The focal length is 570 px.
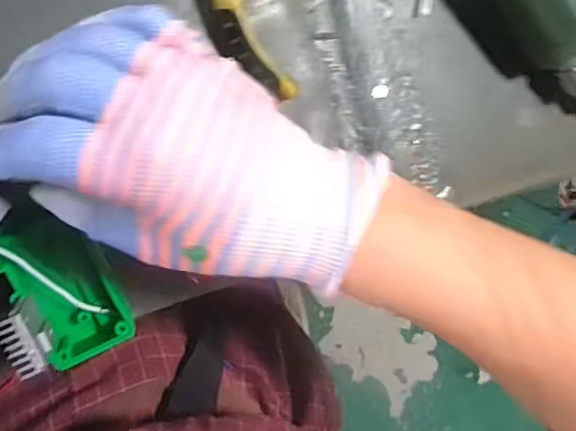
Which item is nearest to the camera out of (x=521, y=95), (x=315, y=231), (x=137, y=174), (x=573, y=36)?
(x=137, y=174)

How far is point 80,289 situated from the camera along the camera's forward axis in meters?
0.290

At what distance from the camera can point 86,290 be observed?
0.291 meters

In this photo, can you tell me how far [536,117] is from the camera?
0.381m

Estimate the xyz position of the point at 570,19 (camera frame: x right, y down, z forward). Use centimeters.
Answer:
(13.6, -9.9, 32.9)

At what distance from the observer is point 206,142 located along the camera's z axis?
190mm

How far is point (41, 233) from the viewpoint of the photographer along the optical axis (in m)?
0.281

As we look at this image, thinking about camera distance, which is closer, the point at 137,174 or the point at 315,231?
the point at 137,174

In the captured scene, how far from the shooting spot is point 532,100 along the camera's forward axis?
37.8cm

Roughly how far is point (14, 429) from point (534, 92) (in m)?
0.384

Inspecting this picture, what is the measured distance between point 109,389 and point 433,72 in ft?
0.892

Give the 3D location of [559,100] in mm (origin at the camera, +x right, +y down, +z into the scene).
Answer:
(152, -68, 384)

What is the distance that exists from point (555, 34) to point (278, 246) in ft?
0.700

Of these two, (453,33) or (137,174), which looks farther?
(453,33)

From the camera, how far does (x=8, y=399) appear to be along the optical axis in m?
0.375

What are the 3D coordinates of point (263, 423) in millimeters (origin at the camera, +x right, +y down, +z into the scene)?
(-17, 122, 344)

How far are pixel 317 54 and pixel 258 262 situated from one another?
0.162 meters

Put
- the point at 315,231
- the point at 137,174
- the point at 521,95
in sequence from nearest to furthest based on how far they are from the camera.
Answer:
the point at 137,174
the point at 315,231
the point at 521,95

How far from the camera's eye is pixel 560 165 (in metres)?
0.396

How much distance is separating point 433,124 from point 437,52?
40mm

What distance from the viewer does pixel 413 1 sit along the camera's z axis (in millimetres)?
343

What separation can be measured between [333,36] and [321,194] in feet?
0.467
